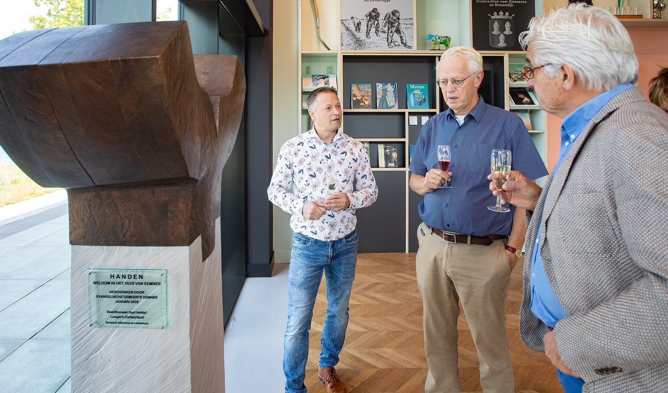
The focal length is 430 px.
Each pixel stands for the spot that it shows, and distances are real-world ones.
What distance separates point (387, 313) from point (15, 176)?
2.95m

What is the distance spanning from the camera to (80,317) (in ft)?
2.77

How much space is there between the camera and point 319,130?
7.48 ft

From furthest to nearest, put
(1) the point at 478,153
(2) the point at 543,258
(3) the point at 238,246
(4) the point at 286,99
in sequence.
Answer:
(4) the point at 286,99
(3) the point at 238,246
(1) the point at 478,153
(2) the point at 543,258

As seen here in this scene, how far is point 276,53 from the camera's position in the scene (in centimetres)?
527

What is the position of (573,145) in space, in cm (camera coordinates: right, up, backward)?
(58, 12, -104)

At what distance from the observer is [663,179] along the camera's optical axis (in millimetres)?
805

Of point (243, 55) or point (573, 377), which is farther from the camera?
point (243, 55)

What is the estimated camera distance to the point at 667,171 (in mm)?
807

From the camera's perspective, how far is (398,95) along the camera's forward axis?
222 inches

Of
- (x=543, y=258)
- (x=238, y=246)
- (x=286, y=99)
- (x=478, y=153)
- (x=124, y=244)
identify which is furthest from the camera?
(x=286, y=99)

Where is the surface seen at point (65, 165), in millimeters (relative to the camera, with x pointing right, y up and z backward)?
(-441, 51, -702)

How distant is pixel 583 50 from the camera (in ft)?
3.38

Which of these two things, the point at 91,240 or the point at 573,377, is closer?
the point at 91,240

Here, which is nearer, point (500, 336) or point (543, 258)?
point (543, 258)

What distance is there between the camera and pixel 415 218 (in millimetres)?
5551

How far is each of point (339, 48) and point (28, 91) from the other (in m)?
5.03

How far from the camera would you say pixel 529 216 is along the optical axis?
1.62 meters

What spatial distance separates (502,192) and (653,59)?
5523mm

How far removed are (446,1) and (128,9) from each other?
197 inches

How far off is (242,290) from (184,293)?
342 centimetres

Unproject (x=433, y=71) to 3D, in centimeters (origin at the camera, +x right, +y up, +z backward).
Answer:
(130, 163, -559)

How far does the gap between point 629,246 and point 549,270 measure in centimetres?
25
